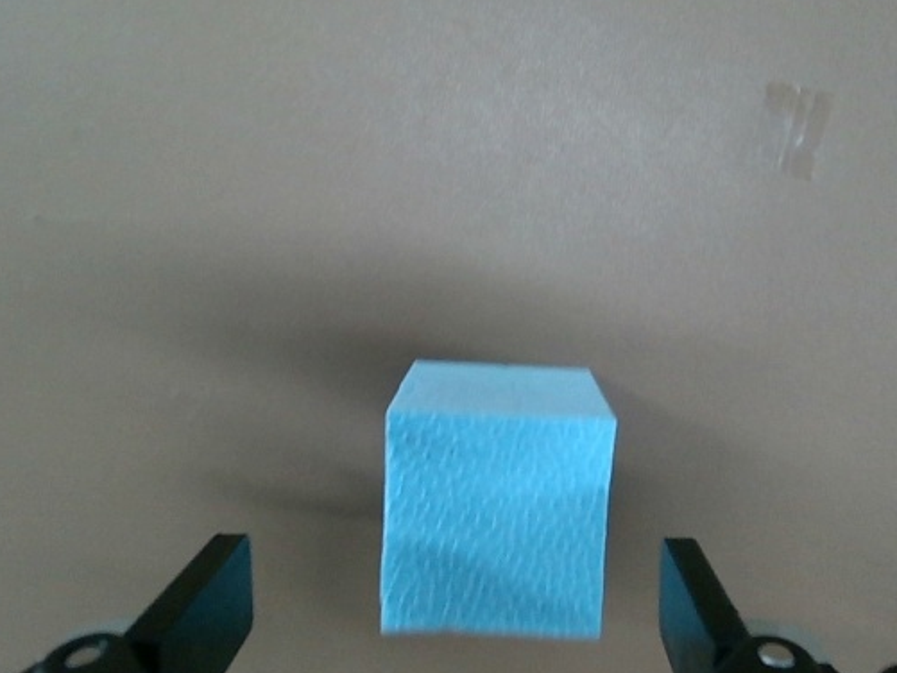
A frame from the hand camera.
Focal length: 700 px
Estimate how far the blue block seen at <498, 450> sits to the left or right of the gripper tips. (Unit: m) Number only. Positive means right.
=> 0.010
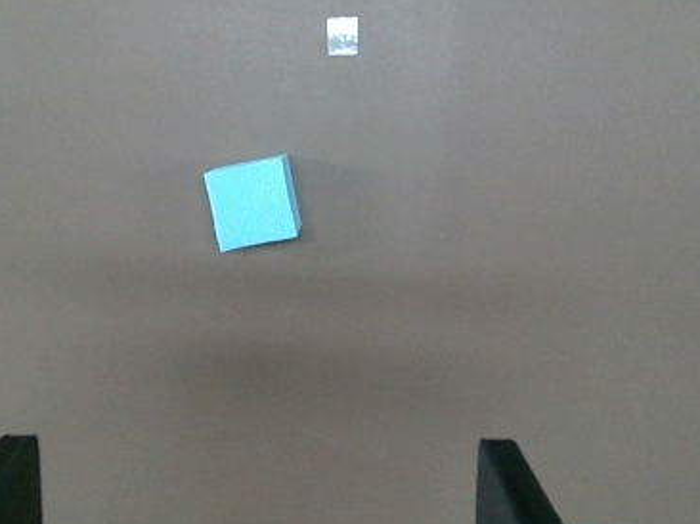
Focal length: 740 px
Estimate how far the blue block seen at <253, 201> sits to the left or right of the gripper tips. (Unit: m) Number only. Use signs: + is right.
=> -0.031
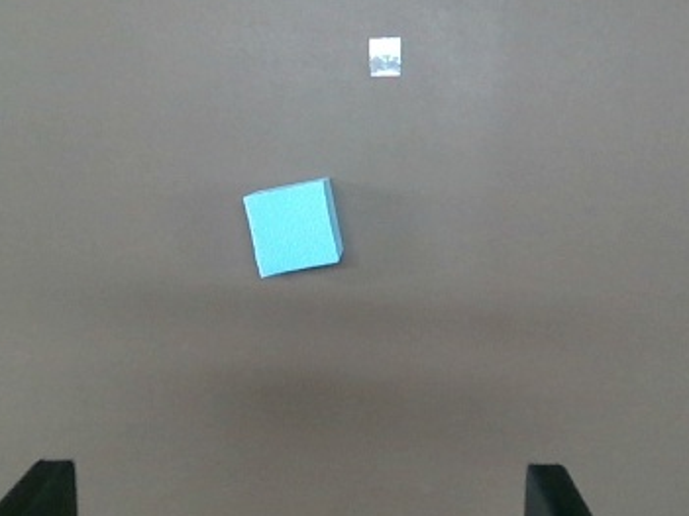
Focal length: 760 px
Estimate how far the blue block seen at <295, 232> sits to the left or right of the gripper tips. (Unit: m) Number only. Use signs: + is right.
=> -0.031
